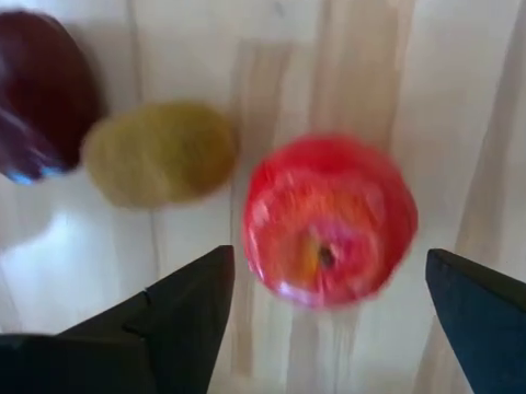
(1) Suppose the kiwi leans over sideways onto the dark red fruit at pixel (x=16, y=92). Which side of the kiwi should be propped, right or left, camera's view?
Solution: Left
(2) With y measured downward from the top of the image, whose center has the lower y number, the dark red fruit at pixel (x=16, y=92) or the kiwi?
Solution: The dark red fruit
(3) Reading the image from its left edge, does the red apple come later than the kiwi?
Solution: Yes
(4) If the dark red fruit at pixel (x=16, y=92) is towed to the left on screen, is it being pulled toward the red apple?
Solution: No
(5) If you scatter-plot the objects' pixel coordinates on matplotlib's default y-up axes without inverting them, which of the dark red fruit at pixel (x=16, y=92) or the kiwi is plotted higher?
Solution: The kiwi
